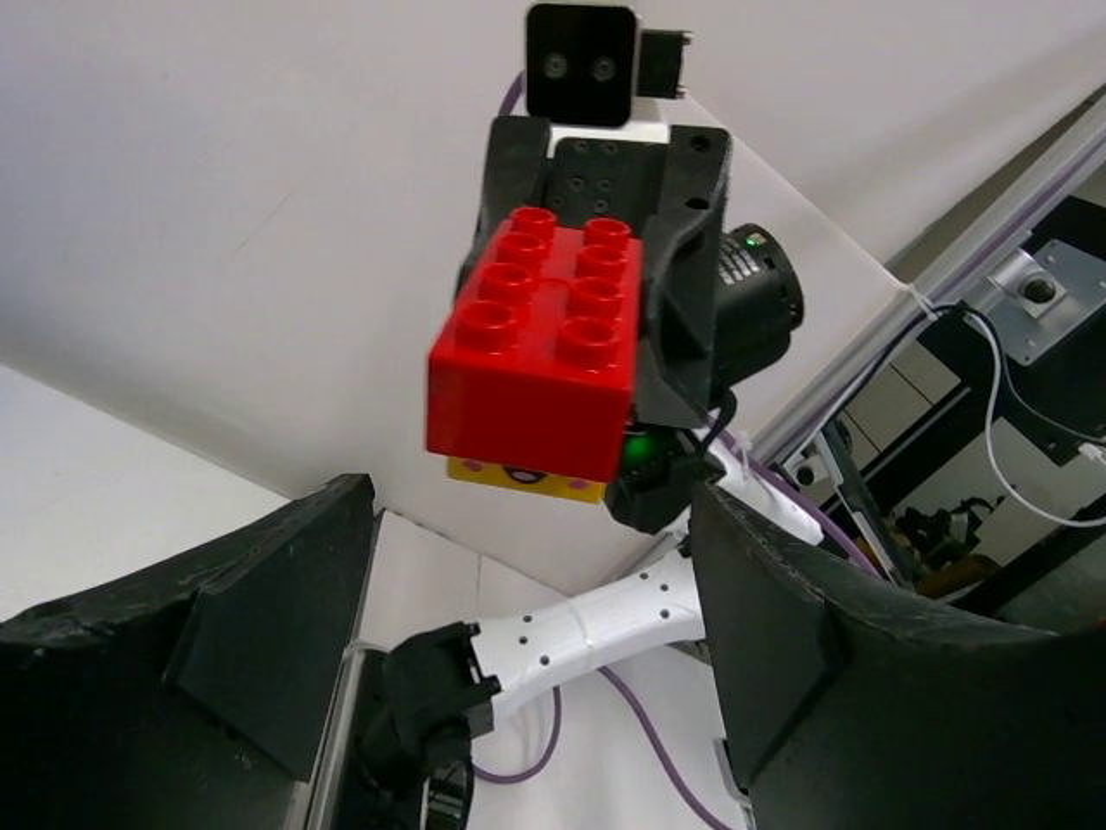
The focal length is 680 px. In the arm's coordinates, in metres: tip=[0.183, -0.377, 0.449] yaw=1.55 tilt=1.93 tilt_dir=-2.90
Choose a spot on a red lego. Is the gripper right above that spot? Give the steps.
Red lego: at (536, 350)
Spot straight below the gripper: below the image
Gap right in the image ≈ -0.021 m
Gap up in the image ≈ -0.026 m (measured in the arm's xy plane; from this camera angle, the point appears above the landing spot)
Image right, in the arm's axes = (cos(yaw), sin(yaw)) = (cos(1.55), sin(1.55)) = (0.021, 1.000)
Image up, in the arm's axes = (-sin(yaw), cos(yaw)) = (-1.000, 0.021)
Move = gap right × image right + gap up × image up = -0.021 × (0.021, 1.000) + (-0.026) × (-1.000, 0.021) = (0.026, -0.022) m
Target = tip + move = (0.183, -0.377) + (0.026, -0.022) = (0.209, -0.399) m
Length of the move = √(0.026² + (-0.022)²) = 0.034 m
Lined up (within 0.02 m)? 0.034 ≥ 0.02, so no
